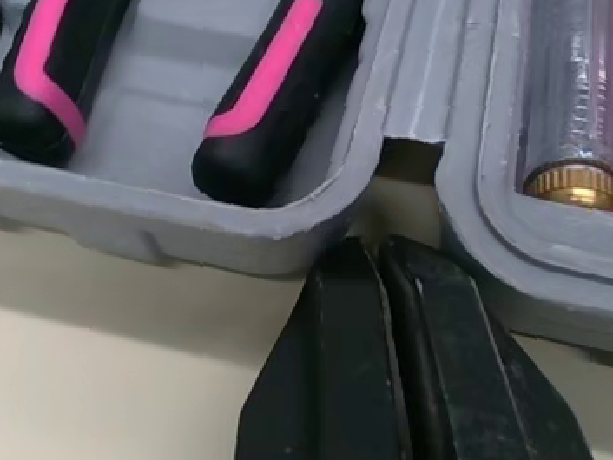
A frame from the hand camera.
- Which is nearer to us in this shot, the spot at pixel [320, 250] or the spot at pixel [507, 379]? Reply in plain English.
- That's the spot at pixel [507, 379].
- How far off is the tool case seen at [105, 190] from whoever took this picture? A rough figure will do. Reply in plain English.
- 0.09 m.
- Guess how far the spot at pixel [610, 276] is from the lens. A rough figure will do. Reply in plain English.
- Its depth is about 0.08 m.
